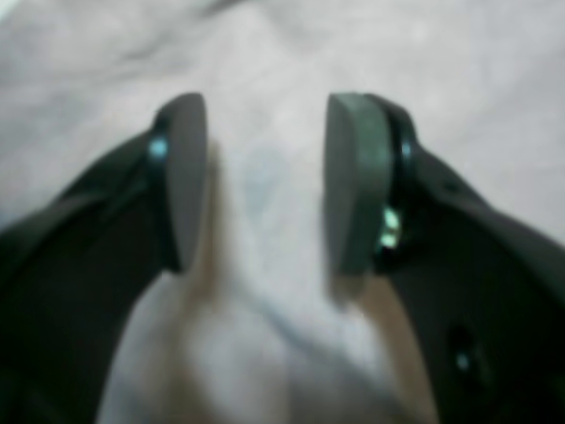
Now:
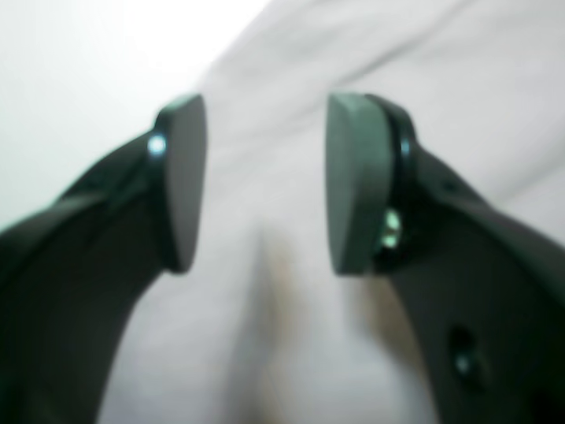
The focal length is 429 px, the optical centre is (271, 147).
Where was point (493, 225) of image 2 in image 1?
on the gripper
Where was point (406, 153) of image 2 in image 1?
on the gripper
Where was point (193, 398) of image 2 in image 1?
[323, 338]
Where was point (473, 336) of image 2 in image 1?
on the gripper
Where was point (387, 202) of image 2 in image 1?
on the gripper
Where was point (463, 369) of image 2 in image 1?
on the gripper
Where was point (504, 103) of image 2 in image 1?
out of view
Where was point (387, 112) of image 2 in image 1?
on the gripper
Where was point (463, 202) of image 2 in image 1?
on the gripper
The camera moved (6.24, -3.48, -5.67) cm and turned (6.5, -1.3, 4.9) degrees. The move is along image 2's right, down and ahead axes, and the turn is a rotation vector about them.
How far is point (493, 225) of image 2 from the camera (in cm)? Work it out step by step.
In image 1: it moves with the camera, so can't triangulate
Estimated depth ≈ 7.2 cm
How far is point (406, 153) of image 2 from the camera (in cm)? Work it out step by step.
In image 1: it moves with the camera, so can't triangulate
Estimated depth ≈ 8.5 cm
